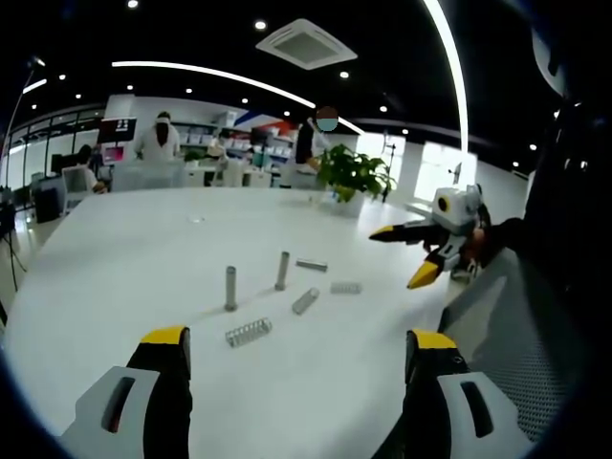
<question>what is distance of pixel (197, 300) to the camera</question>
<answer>~8.9 inches</answer>
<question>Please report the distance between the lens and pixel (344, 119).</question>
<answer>~180.7 inches</answer>
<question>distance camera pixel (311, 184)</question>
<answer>~66.9 inches</answer>
